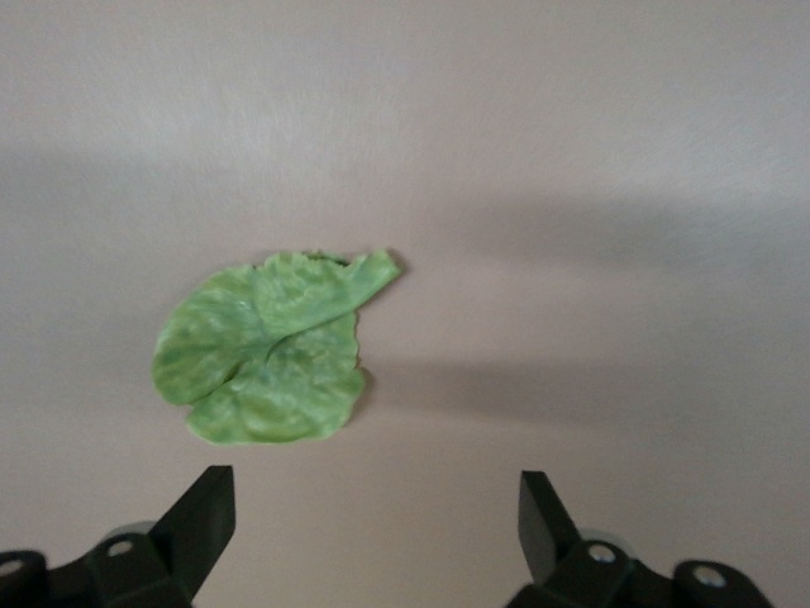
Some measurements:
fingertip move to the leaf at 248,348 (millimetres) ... left by 75, up by 33, forward by 100
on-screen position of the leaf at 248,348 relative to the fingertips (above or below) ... above
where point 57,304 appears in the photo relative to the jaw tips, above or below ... above
